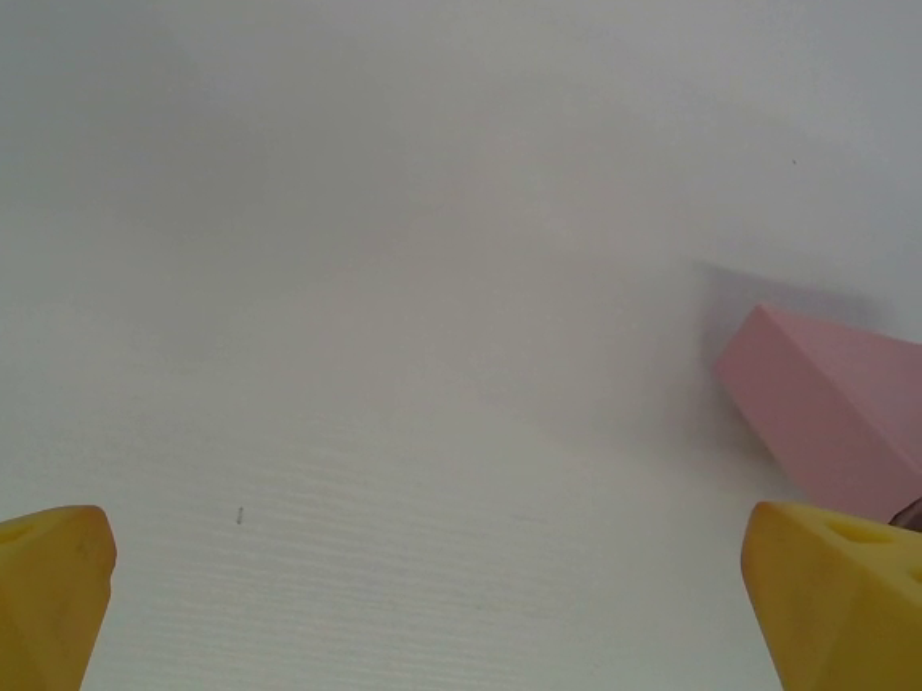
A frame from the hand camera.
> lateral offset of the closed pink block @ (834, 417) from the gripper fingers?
It comes to 15.1 centimeters right.
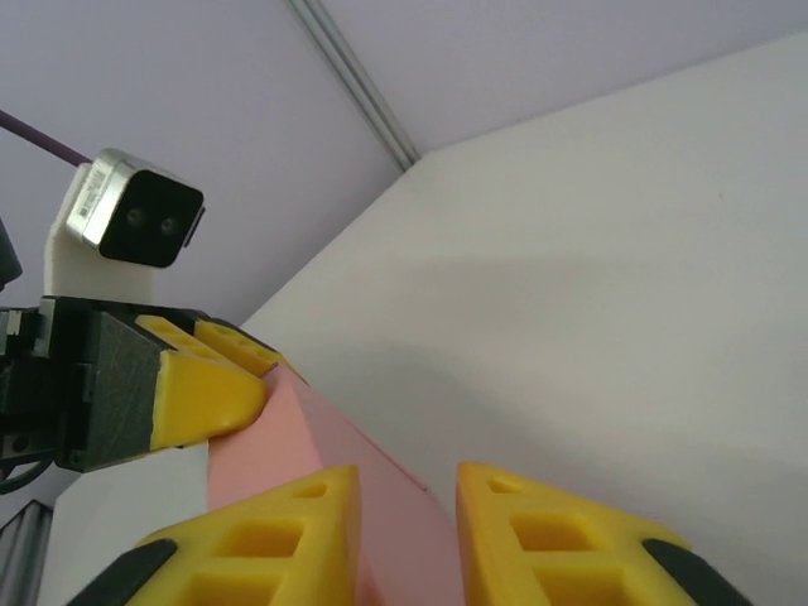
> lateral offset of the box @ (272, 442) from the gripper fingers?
It comes to 4.4 centimeters left.
